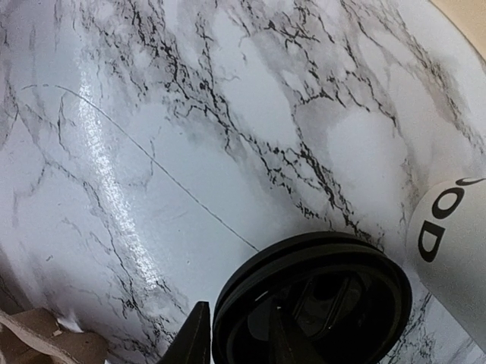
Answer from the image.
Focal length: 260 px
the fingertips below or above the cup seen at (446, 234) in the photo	below
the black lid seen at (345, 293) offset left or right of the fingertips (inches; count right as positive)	2
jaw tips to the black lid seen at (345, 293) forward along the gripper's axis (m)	0.01
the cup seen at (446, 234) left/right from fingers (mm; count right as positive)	88
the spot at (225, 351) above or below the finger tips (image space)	below
